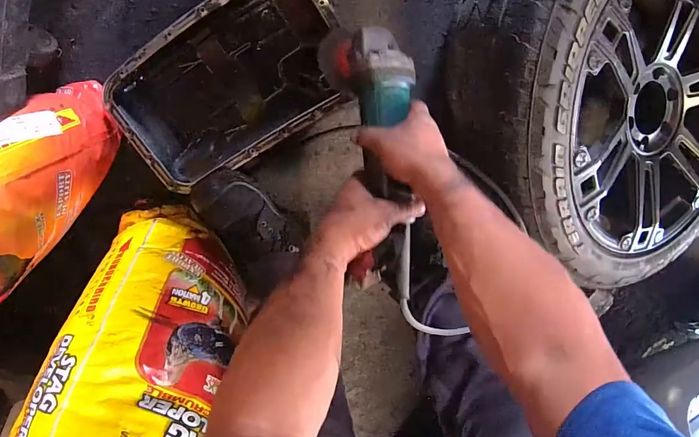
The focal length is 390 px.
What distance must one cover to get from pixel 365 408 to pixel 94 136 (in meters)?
1.122

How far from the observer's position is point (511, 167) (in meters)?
0.503

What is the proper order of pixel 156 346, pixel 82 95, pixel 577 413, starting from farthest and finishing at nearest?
pixel 82 95 > pixel 156 346 > pixel 577 413

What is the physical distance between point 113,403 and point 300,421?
0.808ft

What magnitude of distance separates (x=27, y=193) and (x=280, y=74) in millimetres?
440

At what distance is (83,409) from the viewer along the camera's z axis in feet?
1.081

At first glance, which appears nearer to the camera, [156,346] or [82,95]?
[156,346]

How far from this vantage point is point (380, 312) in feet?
3.184

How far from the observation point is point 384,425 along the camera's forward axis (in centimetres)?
126.6

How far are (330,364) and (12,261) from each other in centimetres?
44.6

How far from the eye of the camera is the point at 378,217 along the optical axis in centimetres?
43.3

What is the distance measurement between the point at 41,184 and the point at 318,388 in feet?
1.465

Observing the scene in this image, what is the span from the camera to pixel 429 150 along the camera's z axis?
15.99 inches

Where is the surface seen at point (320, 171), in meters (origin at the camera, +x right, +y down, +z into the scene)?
(-0.054, -0.089, 0.740)

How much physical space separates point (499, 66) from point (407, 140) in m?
0.188

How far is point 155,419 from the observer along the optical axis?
14.64 inches

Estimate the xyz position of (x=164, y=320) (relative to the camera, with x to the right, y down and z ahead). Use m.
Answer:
(-0.261, 0.142, 0.498)

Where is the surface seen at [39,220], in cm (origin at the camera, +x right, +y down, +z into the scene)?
(-42.8, -0.6, 42.0)

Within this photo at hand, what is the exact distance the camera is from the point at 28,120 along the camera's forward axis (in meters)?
0.406

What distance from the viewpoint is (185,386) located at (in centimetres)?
43.8

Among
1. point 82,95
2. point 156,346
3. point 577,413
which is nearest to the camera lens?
point 577,413
